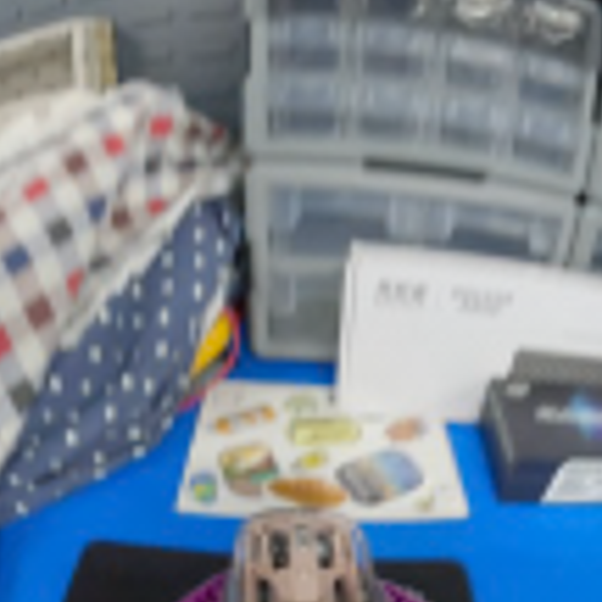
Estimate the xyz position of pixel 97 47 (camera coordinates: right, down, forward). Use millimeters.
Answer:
(-210, -283, 435)

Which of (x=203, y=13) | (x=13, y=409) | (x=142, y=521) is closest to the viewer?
(x=13, y=409)

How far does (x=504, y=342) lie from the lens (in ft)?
1.206

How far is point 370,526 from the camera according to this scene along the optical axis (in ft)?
1.023

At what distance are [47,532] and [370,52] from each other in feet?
1.423

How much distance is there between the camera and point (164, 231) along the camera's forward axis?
36.9 cm

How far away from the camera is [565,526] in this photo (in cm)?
30.4

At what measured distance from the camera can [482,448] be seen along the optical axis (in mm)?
380

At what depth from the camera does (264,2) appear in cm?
32.3

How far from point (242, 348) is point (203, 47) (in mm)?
342

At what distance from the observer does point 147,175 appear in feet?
1.359

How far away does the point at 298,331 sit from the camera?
0.455 metres

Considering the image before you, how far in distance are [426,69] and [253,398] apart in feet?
1.043

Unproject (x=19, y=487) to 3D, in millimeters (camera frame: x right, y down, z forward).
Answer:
(-204, 125, 289)

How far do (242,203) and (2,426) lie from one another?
0.271 metres

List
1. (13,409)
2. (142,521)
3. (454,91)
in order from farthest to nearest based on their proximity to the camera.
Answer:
(454,91), (142,521), (13,409)

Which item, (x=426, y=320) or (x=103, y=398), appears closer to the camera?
(x=103, y=398)

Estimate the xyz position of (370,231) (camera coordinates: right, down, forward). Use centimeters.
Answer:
(5.8, -6.0, 40.6)

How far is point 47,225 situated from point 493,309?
1.081ft

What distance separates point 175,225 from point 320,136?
135 mm

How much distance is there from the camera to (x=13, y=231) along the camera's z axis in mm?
284

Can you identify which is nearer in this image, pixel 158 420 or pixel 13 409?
pixel 13 409

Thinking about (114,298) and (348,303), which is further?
(348,303)
